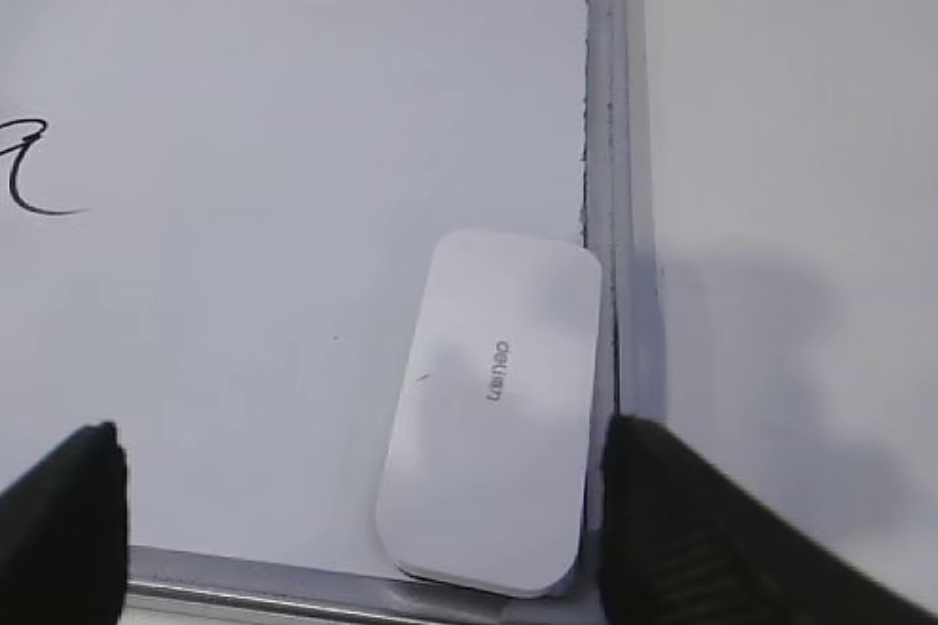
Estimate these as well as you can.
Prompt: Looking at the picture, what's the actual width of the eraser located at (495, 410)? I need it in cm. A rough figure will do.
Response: about 6 centimetres

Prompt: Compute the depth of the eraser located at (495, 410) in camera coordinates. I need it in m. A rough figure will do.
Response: about 0.30 metres

